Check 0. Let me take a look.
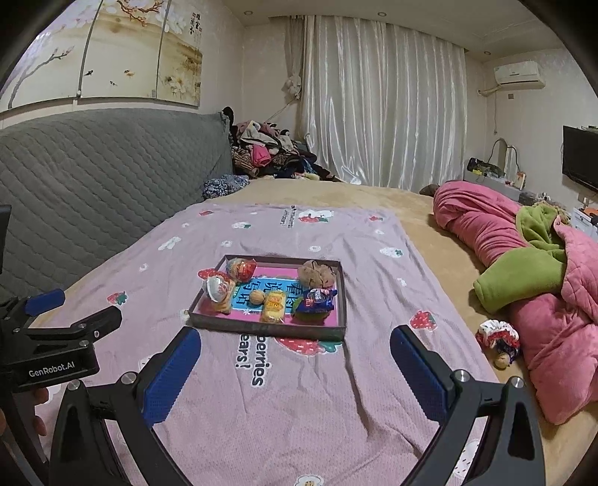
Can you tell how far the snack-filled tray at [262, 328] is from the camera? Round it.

40 cm

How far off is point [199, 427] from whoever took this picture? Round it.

23 cm

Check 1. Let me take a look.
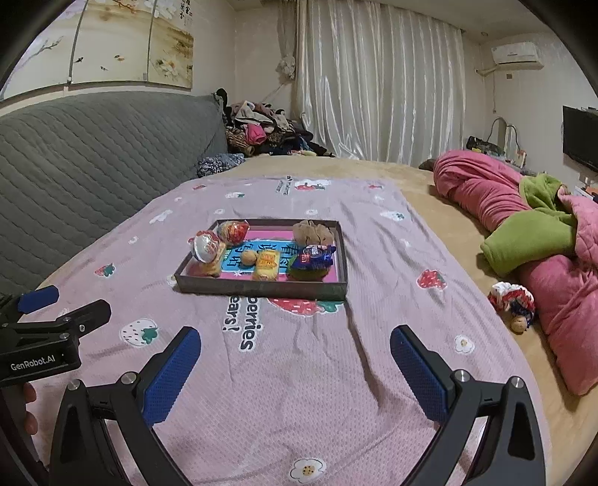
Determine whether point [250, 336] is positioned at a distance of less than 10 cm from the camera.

no

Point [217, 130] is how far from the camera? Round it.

147 cm

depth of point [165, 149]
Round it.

94 cm

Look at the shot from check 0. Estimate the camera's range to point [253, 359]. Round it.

35 cm

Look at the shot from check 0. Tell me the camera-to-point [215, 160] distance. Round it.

145 cm

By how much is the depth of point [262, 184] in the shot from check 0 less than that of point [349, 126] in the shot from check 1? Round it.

67 cm

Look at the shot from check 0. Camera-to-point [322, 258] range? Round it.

63 cm

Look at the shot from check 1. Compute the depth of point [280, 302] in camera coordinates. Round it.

36 cm

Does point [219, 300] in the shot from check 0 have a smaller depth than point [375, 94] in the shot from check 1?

yes

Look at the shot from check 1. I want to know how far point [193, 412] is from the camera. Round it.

19 cm

